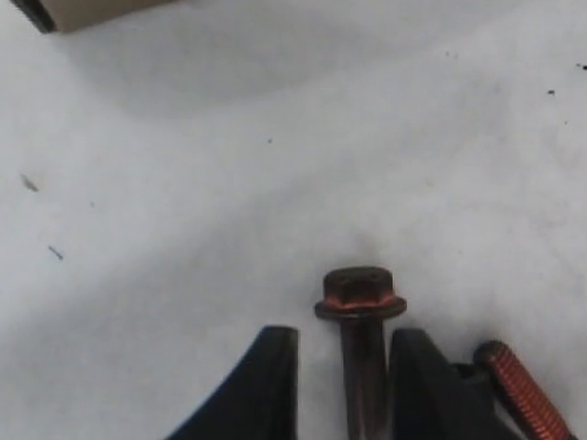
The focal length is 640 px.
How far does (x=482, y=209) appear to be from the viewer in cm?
15.8

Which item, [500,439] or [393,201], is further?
[393,201]

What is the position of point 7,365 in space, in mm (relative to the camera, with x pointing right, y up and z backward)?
(-60, -31, -141)

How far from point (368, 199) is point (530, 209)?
0.043 m

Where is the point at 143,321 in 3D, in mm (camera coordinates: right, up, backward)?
(-33, -22, -146)

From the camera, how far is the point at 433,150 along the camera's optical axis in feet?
0.512

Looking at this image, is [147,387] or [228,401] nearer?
[228,401]

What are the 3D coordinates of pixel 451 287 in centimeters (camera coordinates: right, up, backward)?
(3.9, -1.7, -15.6)

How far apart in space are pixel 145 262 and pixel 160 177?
19 mm

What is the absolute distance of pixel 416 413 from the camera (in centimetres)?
9.4

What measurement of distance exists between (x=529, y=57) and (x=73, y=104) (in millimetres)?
111

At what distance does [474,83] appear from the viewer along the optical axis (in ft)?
0.519

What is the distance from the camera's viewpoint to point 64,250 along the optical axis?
0.470 ft

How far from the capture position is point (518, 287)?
0.159 m

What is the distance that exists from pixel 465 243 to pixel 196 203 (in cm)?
6.6

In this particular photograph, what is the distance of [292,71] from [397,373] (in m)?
0.077

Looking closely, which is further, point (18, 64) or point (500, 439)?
point (18, 64)

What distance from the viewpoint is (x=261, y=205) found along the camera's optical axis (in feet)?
0.491

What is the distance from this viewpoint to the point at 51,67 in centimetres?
14.3

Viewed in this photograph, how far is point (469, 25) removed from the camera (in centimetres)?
15.8

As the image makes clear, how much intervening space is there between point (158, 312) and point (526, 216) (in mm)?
93
